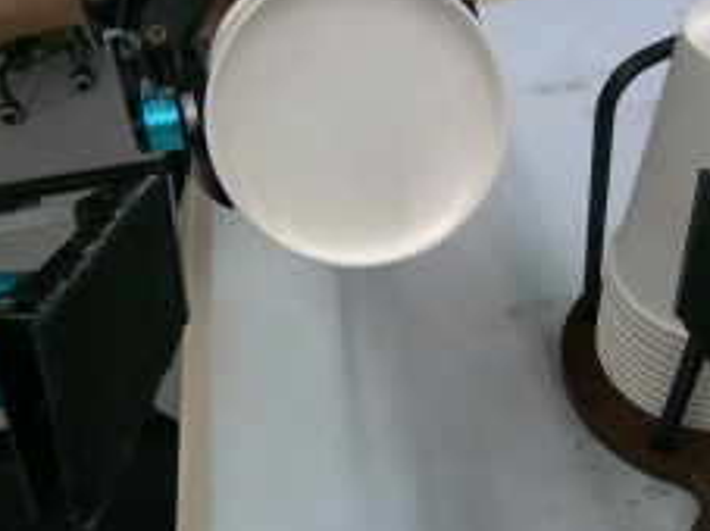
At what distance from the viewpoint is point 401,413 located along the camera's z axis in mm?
281

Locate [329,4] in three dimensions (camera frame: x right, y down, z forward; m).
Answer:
(-0.004, -0.046, 0.119)

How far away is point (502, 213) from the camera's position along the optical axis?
35.9cm

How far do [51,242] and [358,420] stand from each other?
132.8 centimetres

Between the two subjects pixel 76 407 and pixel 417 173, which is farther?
pixel 417 173

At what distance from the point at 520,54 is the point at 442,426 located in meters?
0.307

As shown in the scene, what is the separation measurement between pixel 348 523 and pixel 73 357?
201 millimetres

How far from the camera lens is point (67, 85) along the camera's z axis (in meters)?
1.988

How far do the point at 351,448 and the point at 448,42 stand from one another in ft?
0.625

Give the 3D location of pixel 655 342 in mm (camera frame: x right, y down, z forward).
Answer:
(101, 26, 226)

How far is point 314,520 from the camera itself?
25.5 centimetres

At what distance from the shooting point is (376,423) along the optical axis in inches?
11.02

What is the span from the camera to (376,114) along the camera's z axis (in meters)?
0.127

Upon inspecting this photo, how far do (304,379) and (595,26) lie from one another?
357 millimetres

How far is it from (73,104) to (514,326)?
187.8cm

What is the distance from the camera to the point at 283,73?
123 mm

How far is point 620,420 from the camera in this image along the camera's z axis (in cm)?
25.1

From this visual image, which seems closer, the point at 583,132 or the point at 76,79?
the point at 583,132

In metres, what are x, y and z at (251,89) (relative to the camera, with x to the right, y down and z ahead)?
(-0.019, -0.032, 0.124)

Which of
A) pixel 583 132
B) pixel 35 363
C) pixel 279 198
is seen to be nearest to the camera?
pixel 35 363

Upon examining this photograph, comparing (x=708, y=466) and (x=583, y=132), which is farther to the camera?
(x=583, y=132)

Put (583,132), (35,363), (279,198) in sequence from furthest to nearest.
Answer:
(583,132) > (279,198) > (35,363)

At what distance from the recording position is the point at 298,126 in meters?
0.127
